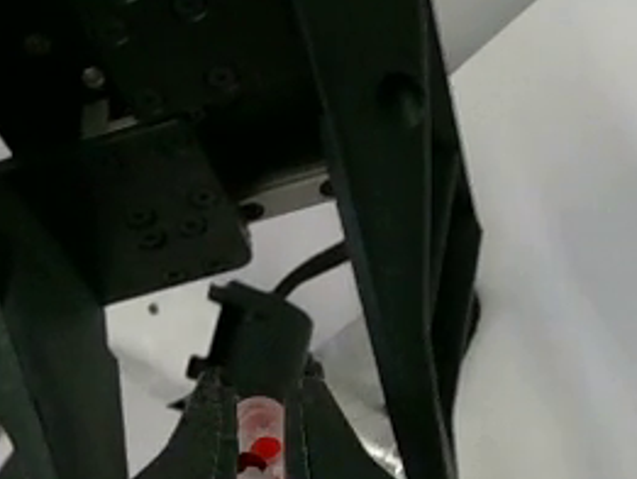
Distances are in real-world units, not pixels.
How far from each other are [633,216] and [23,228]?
1.530 ft

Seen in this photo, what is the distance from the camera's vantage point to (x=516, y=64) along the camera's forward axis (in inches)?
28.77

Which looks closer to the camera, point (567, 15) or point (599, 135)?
point (599, 135)

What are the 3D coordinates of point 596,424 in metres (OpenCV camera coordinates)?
(0.152, 0.101, 0.529)

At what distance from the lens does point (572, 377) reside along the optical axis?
1.824ft

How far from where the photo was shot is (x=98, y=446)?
0.19m

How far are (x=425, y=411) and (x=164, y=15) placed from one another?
81mm

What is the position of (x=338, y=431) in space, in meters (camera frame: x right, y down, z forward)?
(0.002, 0.023, 0.116)

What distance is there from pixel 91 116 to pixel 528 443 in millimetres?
427

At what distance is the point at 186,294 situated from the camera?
1.752ft

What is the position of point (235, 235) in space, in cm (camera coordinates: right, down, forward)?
(-1.9, -0.1, 21.4)

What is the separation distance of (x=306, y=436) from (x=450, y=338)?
8.7 cm

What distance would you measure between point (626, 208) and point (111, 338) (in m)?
0.31

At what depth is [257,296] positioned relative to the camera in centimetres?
55.2

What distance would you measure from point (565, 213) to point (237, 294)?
222 millimetres

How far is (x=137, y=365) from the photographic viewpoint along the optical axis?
525mm

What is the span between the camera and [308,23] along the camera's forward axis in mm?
151

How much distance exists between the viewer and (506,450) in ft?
1.85

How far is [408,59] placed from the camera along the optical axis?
15.4 cm
